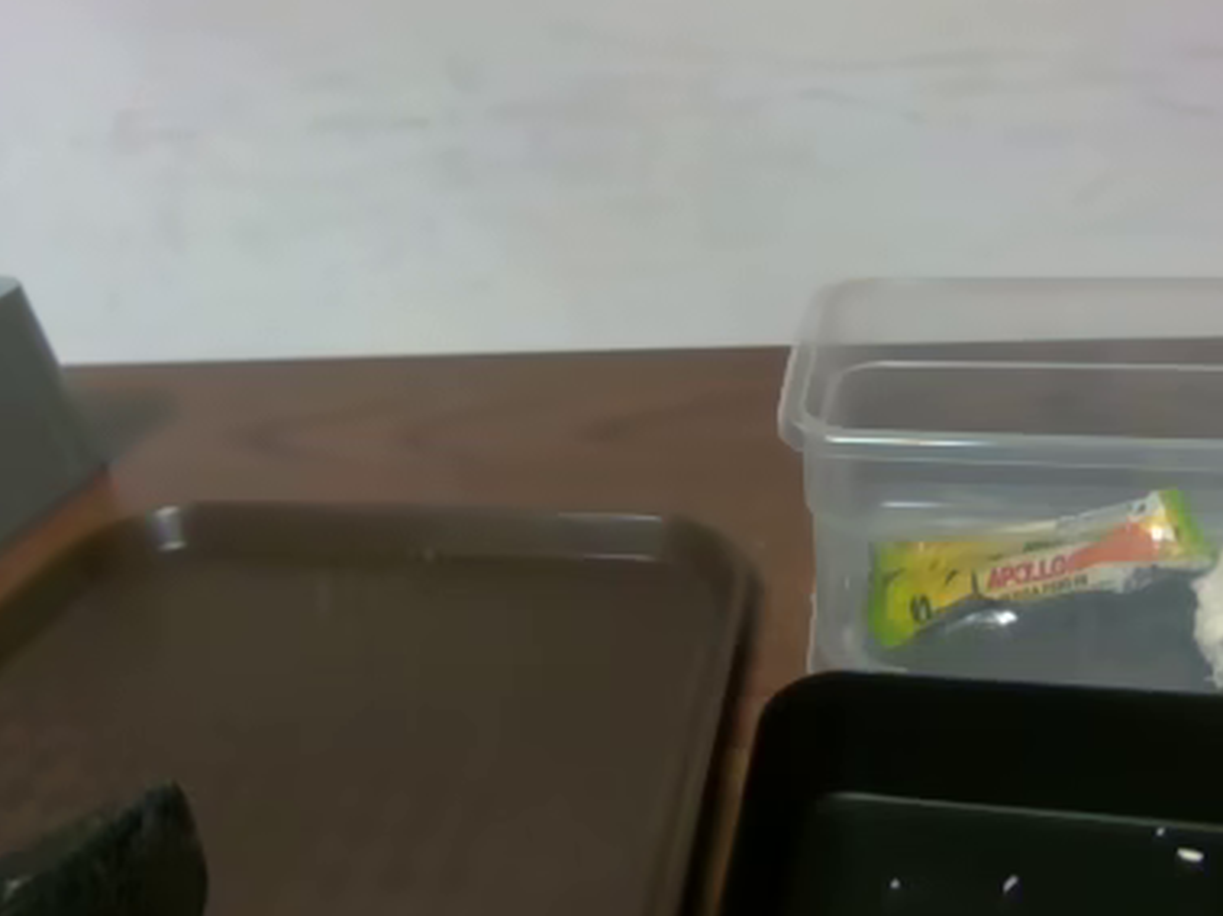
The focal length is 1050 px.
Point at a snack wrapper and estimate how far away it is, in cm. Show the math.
Location: (1105, 549)
Endpoints: (869, 599), (1192, 519)
Size in the image = sqrt((1192 - 869)^2 + (599 - 519)^2) = 333 px
True size: about 11.1 cm
Distance from the camera = focal length * true size / size in the image = 1050 * 11.1 / 333 = 35.0 cm
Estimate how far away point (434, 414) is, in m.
0.57
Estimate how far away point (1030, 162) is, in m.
0.55
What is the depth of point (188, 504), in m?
0.47
